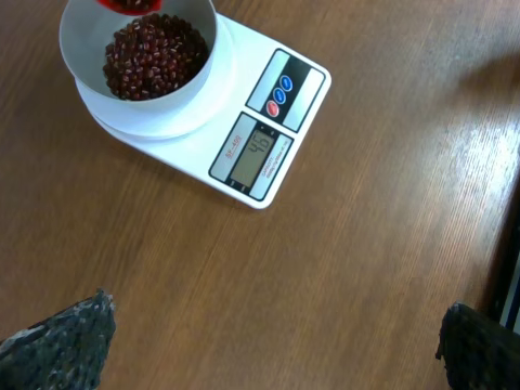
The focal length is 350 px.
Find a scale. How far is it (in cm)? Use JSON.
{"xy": [229, 139], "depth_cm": 32.2}
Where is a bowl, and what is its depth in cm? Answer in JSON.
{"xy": [91, 23], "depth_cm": 28.9}
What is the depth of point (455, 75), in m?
0.367
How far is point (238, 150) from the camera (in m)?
0.322
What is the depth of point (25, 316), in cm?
31.0
